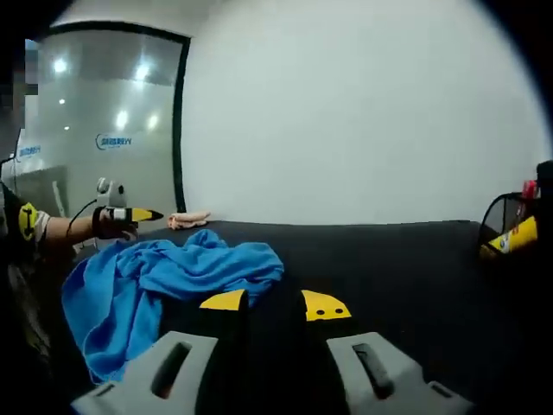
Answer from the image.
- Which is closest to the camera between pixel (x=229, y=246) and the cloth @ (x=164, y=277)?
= cloth @ (x=164, y=277)
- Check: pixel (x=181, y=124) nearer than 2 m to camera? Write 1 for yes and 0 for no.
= 1
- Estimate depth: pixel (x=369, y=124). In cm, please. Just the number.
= 43.6
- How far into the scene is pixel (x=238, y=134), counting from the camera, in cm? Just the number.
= 72.8
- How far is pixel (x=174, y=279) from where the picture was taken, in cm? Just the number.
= 18.8
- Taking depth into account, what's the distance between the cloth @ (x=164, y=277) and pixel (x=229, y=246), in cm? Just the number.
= 23.3
